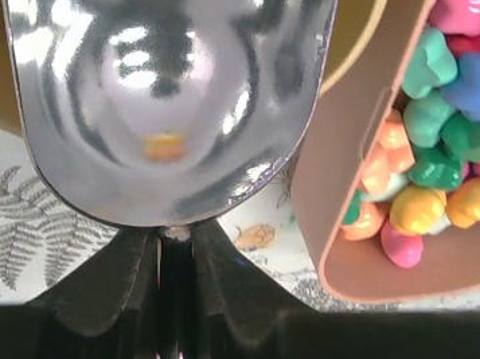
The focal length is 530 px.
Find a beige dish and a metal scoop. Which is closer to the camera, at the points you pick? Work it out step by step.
Beige dish: at (463, 260), depth ≈ 22.2 cm
Metal scoop: at (170, 26), depth ≈ 9.3 cm
Comparison: 9.3 < 22.2
Answer: metal scoop
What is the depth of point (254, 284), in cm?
8.8
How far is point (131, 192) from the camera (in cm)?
10.7
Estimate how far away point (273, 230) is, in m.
0.24
